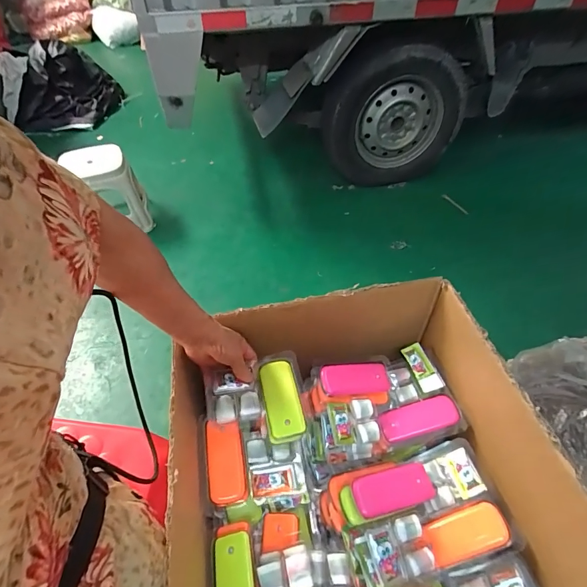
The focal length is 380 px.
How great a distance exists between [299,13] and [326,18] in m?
0.108

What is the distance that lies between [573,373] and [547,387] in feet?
0.181

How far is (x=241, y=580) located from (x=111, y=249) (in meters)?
0.374

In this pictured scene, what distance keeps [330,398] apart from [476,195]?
1.673 metres

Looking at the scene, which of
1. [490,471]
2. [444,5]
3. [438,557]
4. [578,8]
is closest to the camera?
[438,557]

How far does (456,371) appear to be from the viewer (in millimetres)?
526

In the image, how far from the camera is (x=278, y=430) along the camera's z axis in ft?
1.553

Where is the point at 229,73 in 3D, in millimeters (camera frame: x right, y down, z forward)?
(-284, -971, 1660)

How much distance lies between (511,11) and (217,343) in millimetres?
1683

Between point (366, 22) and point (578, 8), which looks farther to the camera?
point (578, 8)

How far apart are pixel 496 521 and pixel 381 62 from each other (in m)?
1.506

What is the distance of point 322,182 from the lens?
69.66 inches

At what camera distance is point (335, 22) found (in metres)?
1.301

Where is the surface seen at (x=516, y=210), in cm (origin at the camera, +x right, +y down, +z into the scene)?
(109.3, -40.7, 184.7)

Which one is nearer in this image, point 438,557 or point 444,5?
point 438,557

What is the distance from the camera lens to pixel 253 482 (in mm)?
477

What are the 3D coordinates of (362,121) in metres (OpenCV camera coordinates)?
(0.287, -0.716, 1.565)

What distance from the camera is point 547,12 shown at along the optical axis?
4.654 ft

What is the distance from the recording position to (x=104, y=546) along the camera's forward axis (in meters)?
0.307

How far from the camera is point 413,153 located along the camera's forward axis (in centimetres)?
174.7

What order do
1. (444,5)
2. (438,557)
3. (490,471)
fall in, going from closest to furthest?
(438,557), (490,471), (444,5)

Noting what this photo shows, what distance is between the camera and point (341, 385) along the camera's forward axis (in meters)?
0.531
